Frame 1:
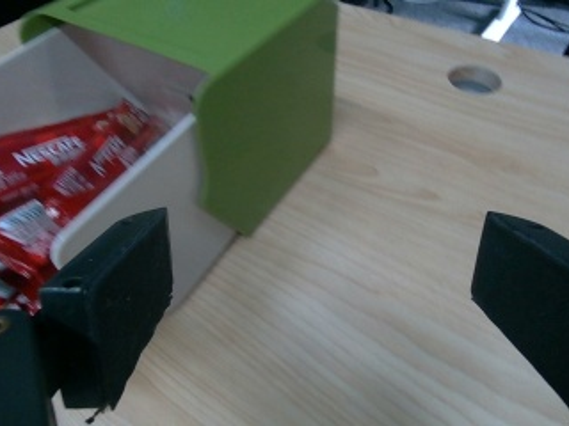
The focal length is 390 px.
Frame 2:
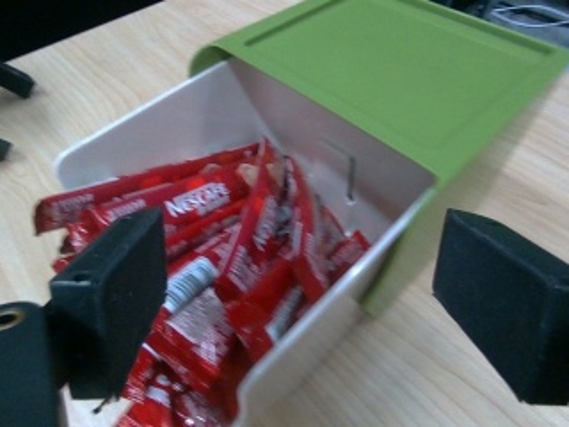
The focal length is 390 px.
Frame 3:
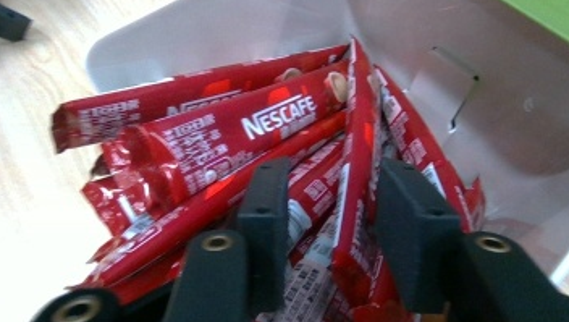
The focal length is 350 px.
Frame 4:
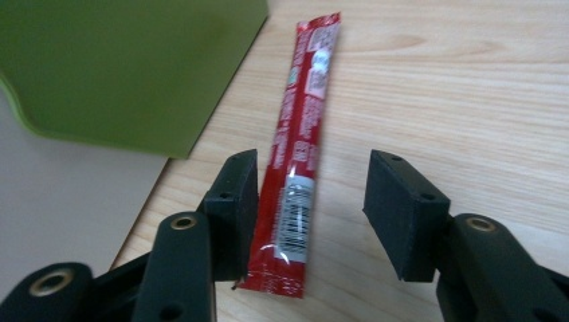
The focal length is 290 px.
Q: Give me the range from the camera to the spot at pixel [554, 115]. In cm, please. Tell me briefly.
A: Depth: 12 centimetres.
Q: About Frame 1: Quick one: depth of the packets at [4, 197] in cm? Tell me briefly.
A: Looks like 19 centimetres.
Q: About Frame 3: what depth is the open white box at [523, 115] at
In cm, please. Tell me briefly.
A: It's about 14 centimetres away.
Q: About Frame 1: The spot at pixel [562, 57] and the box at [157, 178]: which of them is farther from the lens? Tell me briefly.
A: The spot at pixel [562, 57] lies farther out.
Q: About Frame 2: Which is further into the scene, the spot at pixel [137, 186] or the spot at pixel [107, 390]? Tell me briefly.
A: the spot at pixel [137, 186]
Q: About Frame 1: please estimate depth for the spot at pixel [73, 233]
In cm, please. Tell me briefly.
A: Roughly 14 centimetres.
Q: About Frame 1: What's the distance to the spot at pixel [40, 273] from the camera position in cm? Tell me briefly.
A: 15 centimetres, roughly.
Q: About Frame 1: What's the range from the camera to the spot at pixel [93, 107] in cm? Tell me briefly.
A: Depth: 27 centimetres.
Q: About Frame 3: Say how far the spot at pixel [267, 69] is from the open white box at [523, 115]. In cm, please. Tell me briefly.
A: Just about 11 centimetres.
